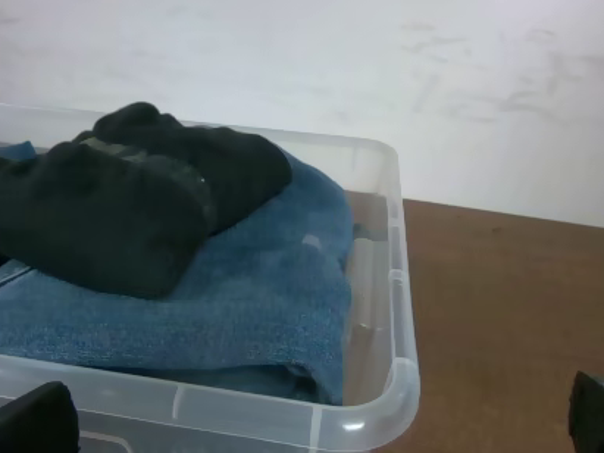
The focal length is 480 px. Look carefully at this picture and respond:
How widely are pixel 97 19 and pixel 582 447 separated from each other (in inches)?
26.66

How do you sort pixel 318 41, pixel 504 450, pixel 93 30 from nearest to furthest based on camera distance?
pixel 504 450 → pixel 318 41 → pixel 93 30

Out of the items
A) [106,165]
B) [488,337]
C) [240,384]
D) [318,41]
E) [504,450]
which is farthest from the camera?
[318,41]

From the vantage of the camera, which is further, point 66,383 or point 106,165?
point 106,165

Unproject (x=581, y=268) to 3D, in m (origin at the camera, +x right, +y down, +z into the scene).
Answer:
(0.289, 0.043, 0.489)

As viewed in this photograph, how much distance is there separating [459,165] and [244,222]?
1.290 feet

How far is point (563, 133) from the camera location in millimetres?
543

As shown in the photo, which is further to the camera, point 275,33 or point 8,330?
point 275,33

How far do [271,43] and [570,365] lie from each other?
0.459m

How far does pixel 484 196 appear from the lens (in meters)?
0.597

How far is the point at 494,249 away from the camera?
20.14 inches

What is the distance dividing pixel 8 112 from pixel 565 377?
19.05 inches

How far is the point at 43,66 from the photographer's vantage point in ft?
2.135

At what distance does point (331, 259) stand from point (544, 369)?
21.4 cm

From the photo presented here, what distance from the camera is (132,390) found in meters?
0.144

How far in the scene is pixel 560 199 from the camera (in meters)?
0.577

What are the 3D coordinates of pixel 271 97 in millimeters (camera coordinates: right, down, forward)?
(-39, -162, 604)

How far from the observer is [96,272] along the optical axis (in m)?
0.208

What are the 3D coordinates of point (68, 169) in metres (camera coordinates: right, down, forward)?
(-0.115, -0.028, 0.234)

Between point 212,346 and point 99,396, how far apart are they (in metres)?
0.043

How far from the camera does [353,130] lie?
0.600 metres

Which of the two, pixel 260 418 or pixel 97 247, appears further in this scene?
pixel 97 247

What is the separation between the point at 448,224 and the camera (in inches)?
22.00
